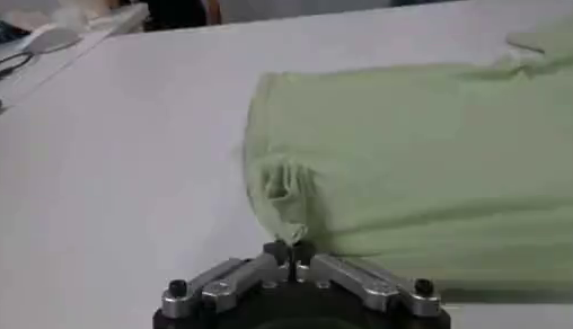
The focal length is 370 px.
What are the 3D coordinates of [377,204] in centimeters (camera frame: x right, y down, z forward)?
(6.0, 2.7, 25.2)

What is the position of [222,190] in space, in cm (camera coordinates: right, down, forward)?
(-5.1, 2.1, 29.2)

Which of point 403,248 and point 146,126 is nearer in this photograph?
point 403,248

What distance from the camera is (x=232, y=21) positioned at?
1.901m

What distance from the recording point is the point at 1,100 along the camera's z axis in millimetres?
487

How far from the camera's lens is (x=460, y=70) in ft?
1.322

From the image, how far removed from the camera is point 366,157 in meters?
0.299

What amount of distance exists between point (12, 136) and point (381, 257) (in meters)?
0.415

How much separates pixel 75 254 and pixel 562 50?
53.0 centimetres

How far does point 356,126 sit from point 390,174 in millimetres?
73

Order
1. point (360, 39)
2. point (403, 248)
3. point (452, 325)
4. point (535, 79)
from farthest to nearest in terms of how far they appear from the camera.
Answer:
point (360, 39)
point (535, 79)
point (403, 248)
point (452, 325)

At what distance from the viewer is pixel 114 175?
0.322 metres

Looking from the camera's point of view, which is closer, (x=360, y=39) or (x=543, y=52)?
(x=543, y=52)

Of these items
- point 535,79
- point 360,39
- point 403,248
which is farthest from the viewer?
point 360,39

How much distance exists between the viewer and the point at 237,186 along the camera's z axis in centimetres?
29.6

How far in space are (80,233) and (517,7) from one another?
0.663m

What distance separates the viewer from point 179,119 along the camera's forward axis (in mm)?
394

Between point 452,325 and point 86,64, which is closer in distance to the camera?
point 452,325

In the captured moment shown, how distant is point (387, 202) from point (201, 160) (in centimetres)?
16.4

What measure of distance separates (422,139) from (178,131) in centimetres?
23.0

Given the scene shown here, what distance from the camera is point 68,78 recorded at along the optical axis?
20.88 inches

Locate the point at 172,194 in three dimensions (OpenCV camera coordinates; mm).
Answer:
(-92, 24, 295)

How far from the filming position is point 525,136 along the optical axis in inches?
11.93
